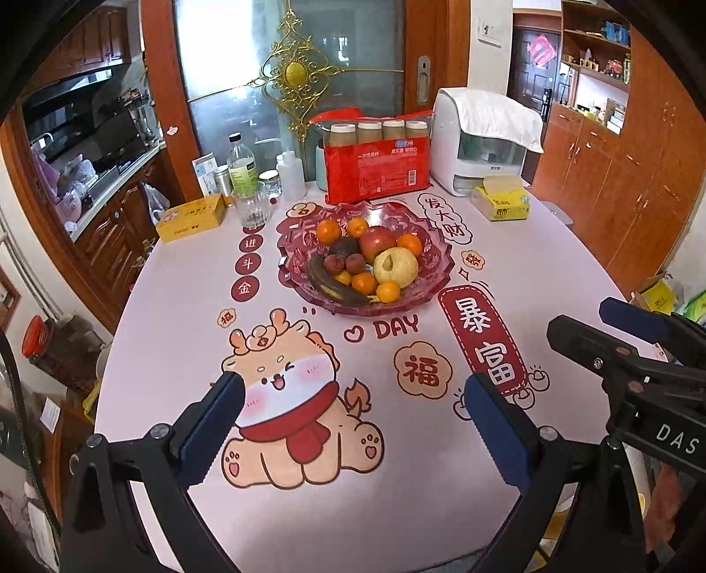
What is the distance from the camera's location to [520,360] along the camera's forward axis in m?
0.351

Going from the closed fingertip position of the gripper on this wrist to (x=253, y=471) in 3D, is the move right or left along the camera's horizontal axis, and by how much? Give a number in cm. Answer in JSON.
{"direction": "left", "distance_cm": 11.9}

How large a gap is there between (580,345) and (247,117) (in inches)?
32.00

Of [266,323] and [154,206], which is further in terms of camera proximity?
[154,206]

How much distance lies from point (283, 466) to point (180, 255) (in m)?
0.519

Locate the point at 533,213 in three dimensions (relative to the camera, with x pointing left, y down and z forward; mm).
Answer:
(-525, -245, 625)

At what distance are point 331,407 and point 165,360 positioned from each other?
0.949 ft

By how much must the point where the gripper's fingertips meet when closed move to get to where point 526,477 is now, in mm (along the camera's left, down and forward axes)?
(-52, 17, -77)

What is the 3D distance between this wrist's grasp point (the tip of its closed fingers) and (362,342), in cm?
25.9

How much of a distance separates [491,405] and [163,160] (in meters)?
2.455

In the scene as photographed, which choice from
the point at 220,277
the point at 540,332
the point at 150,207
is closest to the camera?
the point at 540,332

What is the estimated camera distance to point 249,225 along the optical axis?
58.8cm

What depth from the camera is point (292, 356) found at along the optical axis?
37.5 cm

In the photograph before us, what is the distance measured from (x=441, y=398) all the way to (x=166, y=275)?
58.8 cm

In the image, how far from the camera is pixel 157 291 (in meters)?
0.472

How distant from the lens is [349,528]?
0.735 ft

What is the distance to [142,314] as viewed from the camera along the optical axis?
43.1 cm

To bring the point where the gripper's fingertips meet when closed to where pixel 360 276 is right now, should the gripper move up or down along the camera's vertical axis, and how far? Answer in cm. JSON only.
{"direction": "up", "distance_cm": 7.0}

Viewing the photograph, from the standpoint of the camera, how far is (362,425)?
12.17 inches

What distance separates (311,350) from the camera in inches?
15.01

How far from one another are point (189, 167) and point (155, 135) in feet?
6.274

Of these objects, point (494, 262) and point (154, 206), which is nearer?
point (494, 262)

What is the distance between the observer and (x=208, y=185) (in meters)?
0.641

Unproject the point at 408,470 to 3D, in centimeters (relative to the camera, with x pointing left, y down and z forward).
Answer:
(-6.7, 20.2, 26.8)

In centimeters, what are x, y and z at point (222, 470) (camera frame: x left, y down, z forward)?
(16.3, 21.7, 26.5)

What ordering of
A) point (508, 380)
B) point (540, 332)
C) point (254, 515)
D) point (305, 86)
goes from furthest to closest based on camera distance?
point (305, 86)
point (540, 332)
point (508, 380)
point (254, 515)

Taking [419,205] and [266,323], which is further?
[419,205]
